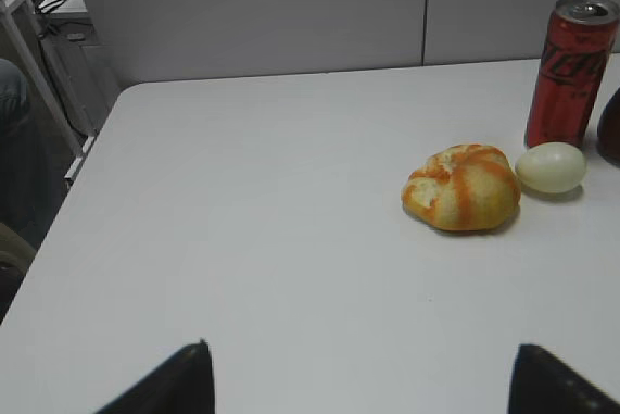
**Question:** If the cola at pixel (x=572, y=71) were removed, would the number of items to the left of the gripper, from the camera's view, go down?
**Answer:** No

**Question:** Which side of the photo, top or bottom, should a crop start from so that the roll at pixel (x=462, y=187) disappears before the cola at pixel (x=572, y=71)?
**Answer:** Bottom

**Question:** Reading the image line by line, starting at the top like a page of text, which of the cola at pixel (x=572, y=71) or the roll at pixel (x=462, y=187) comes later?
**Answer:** The roll

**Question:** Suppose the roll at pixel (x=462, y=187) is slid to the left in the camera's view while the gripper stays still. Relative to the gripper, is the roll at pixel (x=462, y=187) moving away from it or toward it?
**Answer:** Toward it

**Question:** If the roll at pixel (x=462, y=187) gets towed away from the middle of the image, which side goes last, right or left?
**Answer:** Left

